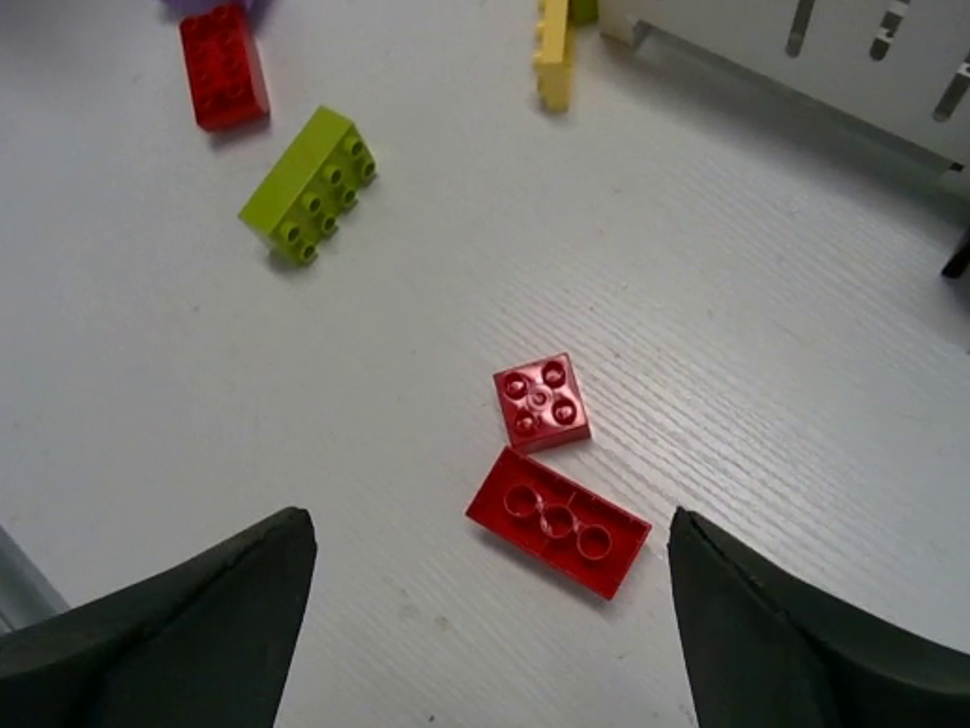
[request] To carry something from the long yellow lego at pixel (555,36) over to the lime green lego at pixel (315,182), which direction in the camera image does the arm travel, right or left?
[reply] Left.
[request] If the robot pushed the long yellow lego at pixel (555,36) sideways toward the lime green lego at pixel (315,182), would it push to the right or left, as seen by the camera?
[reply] Left.
